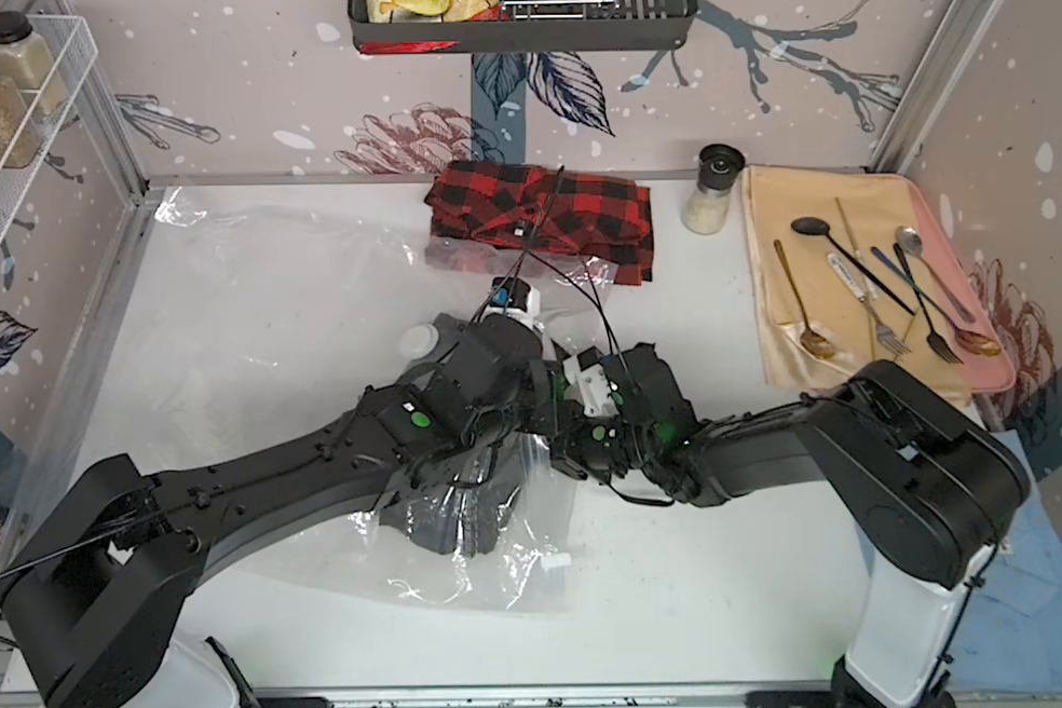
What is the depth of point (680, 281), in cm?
110.1
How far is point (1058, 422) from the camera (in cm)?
92.1
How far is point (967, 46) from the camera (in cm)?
106.7
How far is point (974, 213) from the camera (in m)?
1.085
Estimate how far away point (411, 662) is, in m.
0.806
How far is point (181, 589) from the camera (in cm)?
42.6
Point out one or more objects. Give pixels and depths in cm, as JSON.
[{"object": "spice jar black lid", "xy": [17, 52], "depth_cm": 81.8}, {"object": "glass shaker black lid", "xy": [710, 205], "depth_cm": 113.7}, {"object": "white handled fork", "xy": [846, 274], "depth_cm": 109.4}, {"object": "gold spoon", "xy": [815, 343], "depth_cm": 101.8}, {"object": "black ladle spoon", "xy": [809, 227], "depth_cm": 116.0}, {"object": "iridescent spoon", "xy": [970, 340], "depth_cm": 101.9}]
